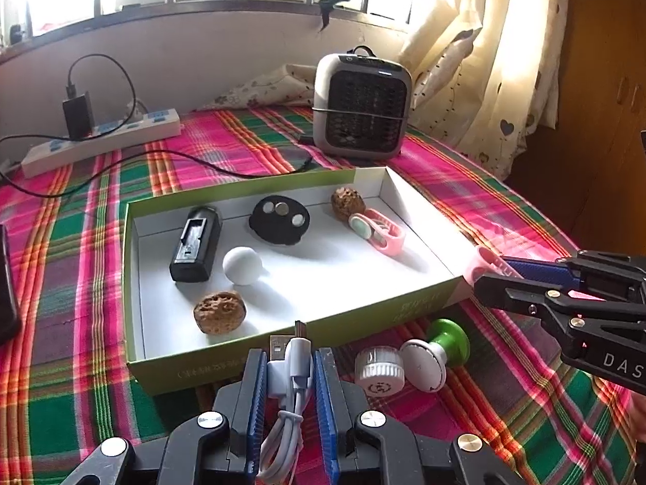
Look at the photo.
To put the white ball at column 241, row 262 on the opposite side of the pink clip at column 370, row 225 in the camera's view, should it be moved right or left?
right
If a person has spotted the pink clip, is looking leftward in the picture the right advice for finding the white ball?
yes
